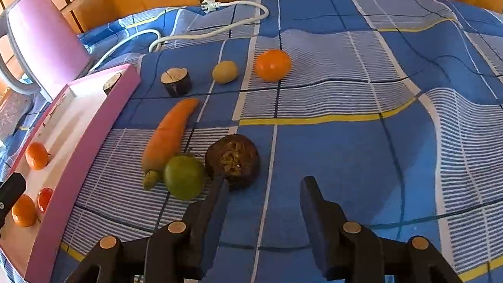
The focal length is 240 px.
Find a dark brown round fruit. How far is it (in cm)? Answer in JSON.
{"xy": [233, 157], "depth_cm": 16.3}
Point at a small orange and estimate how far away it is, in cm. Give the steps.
Position in the image: (272, 65)
Opposite edges: (254, 65), (291, 65)
Size in pixels = 291 − 254 = 37 px
Actual size ≈ 3.8 cm
Depth = focal length × actual size / size in pixels = 240 × 3.8 / 37 = 24.6 cm
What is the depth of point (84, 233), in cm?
14.8
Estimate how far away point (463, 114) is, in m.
0.157
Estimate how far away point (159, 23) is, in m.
0.437
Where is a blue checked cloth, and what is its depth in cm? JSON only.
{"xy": [425, 117], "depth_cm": 16.0}
